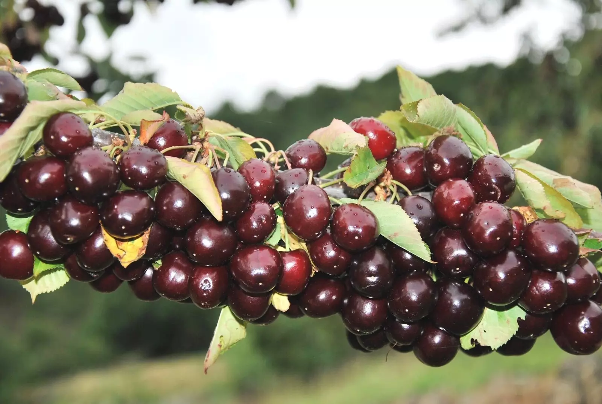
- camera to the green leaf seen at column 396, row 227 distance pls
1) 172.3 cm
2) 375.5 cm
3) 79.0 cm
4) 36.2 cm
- 4
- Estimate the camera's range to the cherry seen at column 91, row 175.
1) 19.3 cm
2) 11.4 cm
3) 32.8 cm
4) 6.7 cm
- 3
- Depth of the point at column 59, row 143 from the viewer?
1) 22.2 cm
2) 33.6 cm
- 2
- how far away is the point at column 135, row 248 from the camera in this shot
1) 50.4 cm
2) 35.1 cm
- 2
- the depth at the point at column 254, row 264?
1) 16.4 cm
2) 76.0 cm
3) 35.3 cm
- 3
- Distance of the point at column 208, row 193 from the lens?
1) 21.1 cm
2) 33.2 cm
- 2
